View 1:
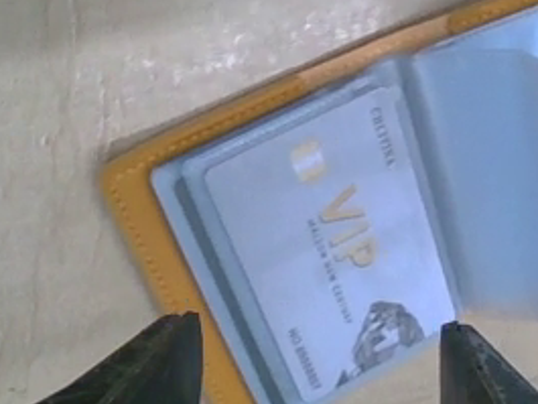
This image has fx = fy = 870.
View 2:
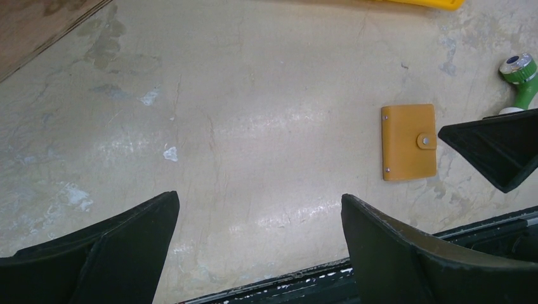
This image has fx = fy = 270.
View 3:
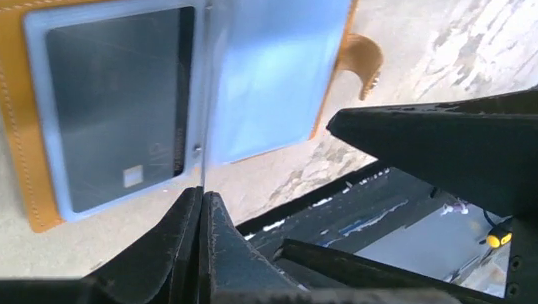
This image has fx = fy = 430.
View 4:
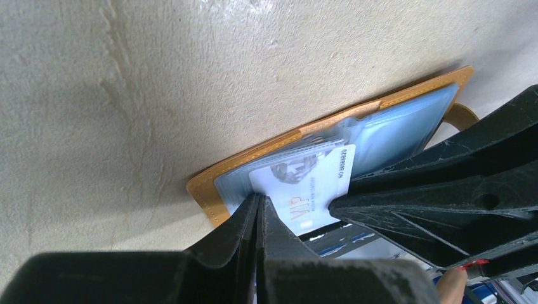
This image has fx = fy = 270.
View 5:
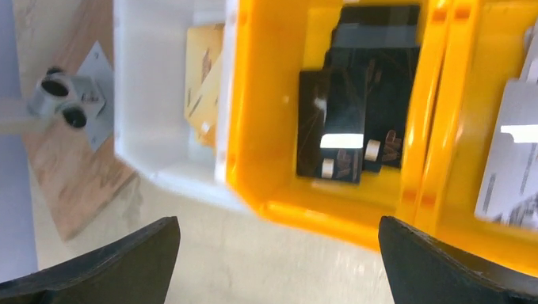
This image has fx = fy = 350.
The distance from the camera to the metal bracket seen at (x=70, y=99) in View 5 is 0.393 metres.
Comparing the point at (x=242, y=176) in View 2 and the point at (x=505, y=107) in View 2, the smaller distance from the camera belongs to the point at (x=242, y=176) in View 2.
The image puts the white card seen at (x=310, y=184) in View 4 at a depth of 0.151 metres.
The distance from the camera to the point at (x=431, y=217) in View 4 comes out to 0.153 metres.
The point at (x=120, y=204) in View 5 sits 0.453 metres from the camera.
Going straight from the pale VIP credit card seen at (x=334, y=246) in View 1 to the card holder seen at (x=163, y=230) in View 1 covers 0.047 metres.
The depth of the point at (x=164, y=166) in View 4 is 0.108 metres.
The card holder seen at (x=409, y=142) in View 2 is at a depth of 0.378 metres.
